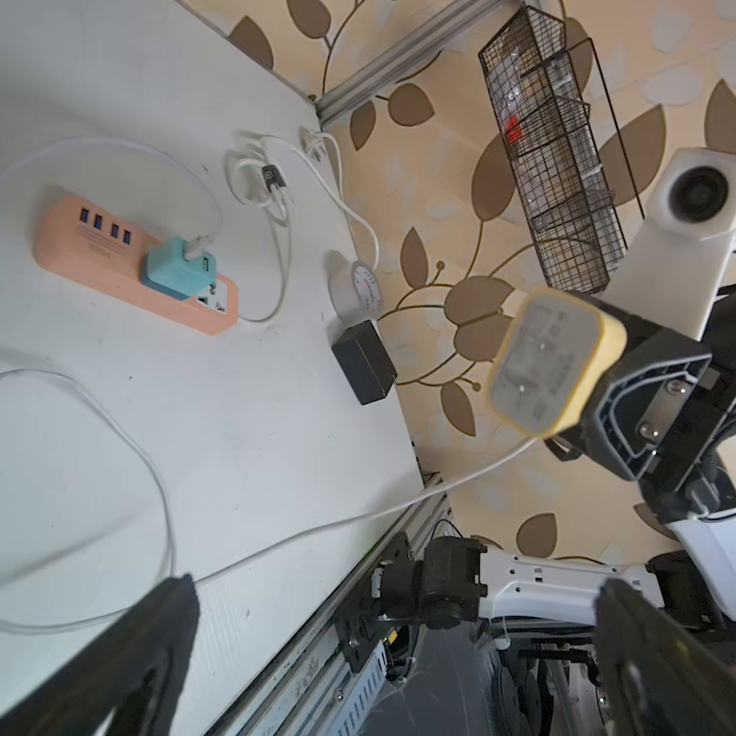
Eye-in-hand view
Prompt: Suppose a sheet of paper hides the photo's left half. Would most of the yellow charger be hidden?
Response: no

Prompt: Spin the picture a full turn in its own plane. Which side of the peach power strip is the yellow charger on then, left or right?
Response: right

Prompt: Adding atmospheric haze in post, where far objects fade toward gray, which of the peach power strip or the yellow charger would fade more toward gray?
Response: the peach power strip

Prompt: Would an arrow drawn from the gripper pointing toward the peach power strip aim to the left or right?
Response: left

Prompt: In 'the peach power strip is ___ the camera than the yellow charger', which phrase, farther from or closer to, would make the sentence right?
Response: farther from

